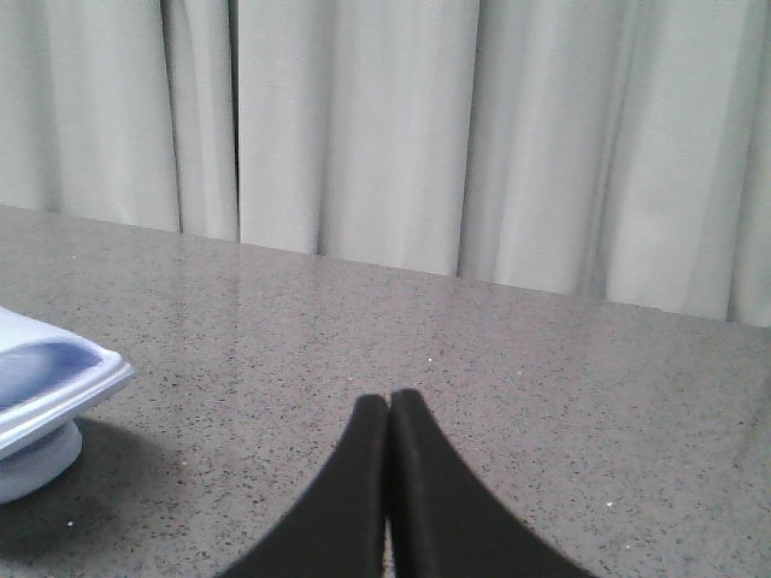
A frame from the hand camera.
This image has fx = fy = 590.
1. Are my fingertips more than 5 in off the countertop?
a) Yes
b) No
a
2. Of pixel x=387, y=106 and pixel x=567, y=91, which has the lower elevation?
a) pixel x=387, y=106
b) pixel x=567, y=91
a
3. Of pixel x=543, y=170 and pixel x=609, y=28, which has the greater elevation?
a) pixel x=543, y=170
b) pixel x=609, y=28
b
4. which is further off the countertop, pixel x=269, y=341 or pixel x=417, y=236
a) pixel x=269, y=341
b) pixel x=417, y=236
b
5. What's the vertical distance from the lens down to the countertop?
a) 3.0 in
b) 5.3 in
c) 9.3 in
c
